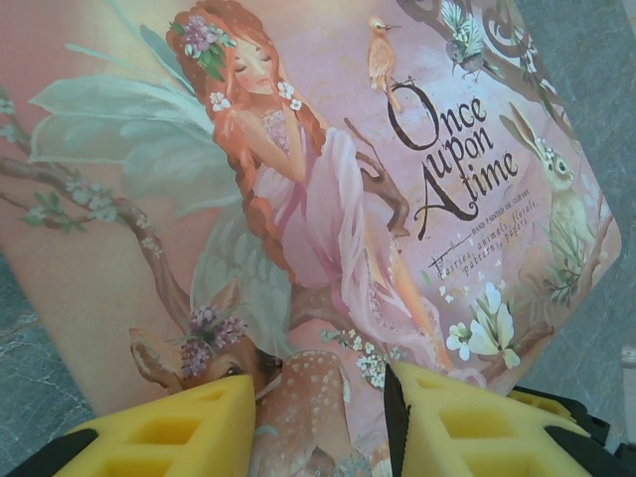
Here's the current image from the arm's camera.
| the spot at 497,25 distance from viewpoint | 18.0 centimeters. |
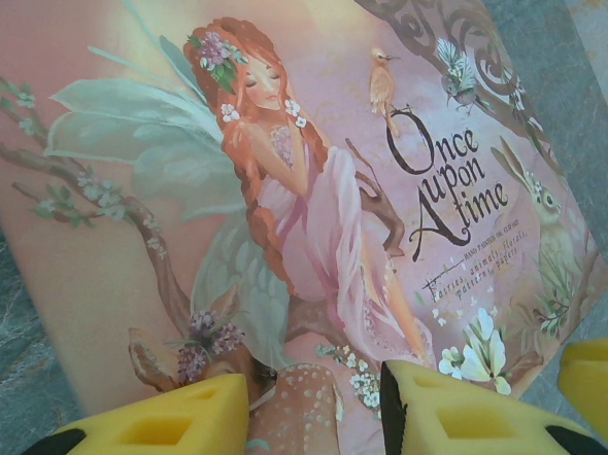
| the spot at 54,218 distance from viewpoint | 8.7 centimeters. |
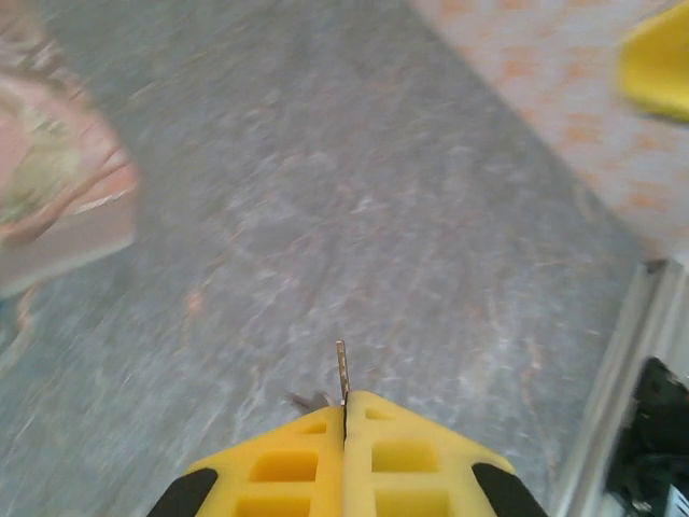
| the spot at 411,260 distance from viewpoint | 44.8 centimeters. |
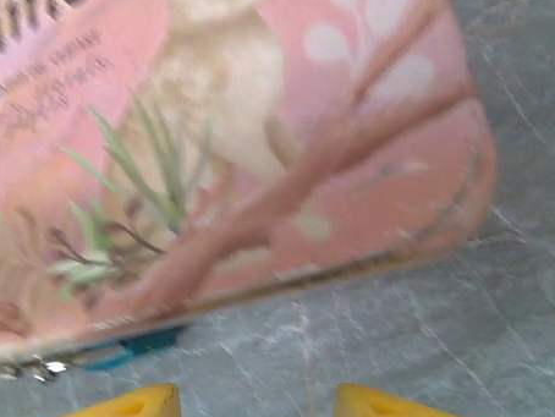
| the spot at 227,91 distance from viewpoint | 8.2 centimeters. |
